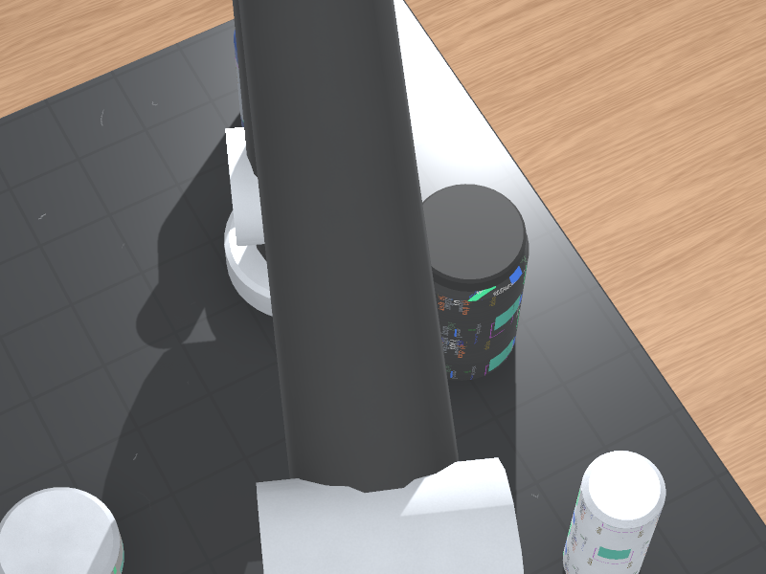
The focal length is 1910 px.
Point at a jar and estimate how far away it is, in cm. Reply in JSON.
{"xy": [476, 275], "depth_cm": 125.5}
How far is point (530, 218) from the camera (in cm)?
144.7
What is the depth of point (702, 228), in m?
2.484
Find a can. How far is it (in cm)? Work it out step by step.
Location: (614, 515)
Endpoints: (576, 506), (654, 527)
Span in the image = √((654 - 576)² + (527 - 506)²) = 81 px
Real span ≈ 5.1 cm
Depth = focal length · real span / span in the image = 1910 · 5.1 / 81 = 120.3 cm
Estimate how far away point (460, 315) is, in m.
1.287
